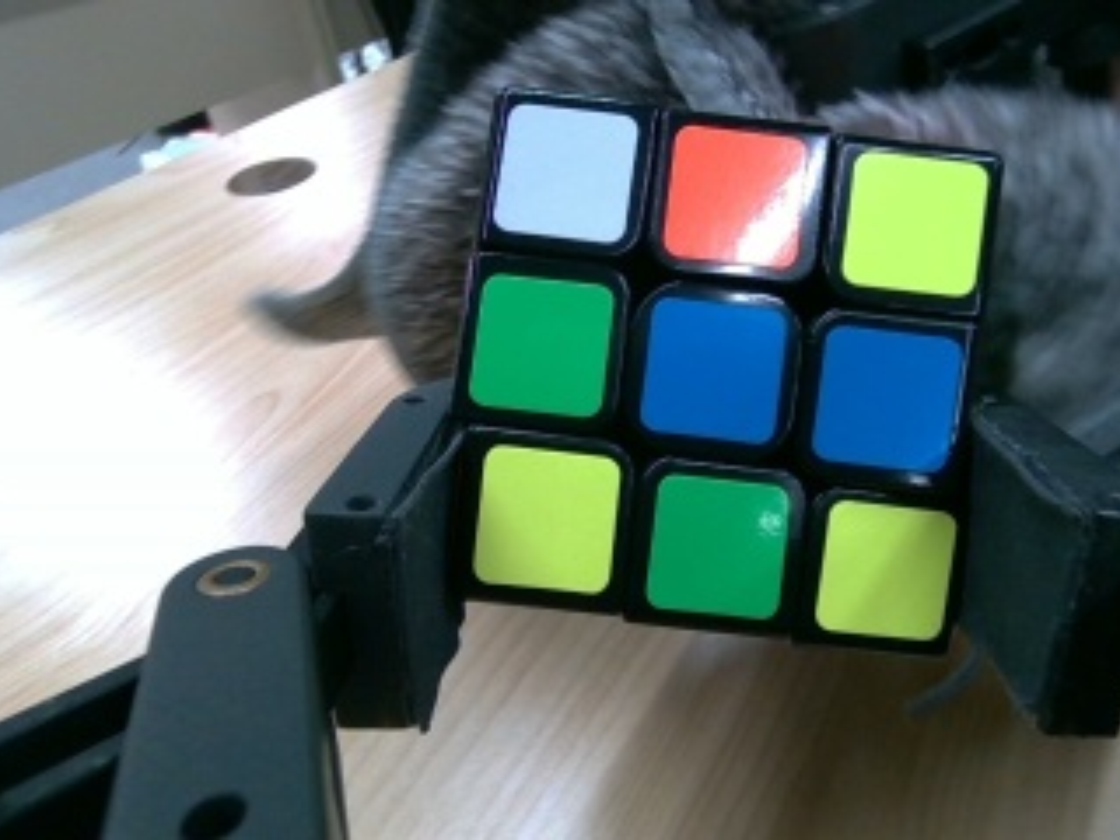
Give your best guess for how wide the glossy plastic colour-tiled puzzle cube is. In cm, please.

about 5.7 cm

Estimate depth: the glossy plastic colour-tiled puzzle cube. In cm, please.

about 8.6 cm

